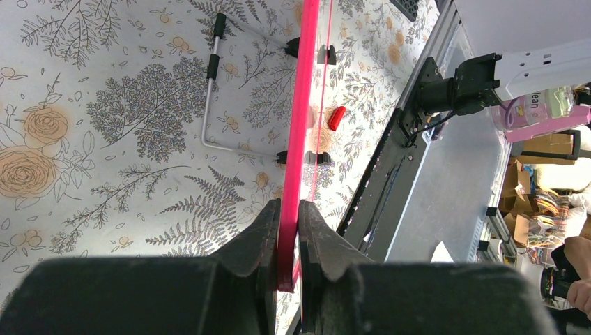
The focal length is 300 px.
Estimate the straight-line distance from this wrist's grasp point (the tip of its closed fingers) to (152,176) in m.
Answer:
0.198

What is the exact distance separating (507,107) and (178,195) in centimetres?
97.8

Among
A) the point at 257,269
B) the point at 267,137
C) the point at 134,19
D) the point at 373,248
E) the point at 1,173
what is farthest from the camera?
the point at 373,248

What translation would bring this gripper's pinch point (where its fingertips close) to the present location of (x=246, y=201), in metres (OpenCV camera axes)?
(-0.058, 0.018, 0.208)

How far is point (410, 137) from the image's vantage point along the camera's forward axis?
0.581 meters

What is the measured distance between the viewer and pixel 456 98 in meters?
0.531

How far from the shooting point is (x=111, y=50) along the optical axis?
26.8cm

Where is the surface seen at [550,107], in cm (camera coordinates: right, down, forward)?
(68.2, -16.9, 79.7)

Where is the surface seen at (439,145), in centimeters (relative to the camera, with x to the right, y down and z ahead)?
(32.2, -5.7, 67.4)

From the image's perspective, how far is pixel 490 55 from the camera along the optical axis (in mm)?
496

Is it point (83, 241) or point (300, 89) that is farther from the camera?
point (83, 241)

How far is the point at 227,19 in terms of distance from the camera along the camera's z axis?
0.341m

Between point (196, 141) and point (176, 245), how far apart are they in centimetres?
11.0

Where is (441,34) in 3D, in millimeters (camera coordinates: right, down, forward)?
(336, -316, 691)

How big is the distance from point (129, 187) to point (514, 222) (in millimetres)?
3058

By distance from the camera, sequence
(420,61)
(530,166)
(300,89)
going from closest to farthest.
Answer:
(300,89)
(420,61)
(530,166)

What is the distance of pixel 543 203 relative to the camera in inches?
98.84

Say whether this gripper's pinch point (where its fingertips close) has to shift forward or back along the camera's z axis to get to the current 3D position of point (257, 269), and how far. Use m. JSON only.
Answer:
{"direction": "back", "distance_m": 0.082}

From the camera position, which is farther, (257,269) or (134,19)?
(134,19)

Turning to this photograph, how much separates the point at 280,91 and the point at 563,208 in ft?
9.933

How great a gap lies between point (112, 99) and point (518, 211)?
3133mm

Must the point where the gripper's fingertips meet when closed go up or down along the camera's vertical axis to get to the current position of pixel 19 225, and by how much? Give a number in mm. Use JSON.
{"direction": "down", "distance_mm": 24}

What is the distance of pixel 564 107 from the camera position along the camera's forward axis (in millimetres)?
778

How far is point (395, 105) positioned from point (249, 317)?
1.857 feet

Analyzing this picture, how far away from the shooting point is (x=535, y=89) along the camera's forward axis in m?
0.459

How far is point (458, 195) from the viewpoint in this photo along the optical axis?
2.438 feet

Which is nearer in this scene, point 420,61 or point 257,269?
point 257,269
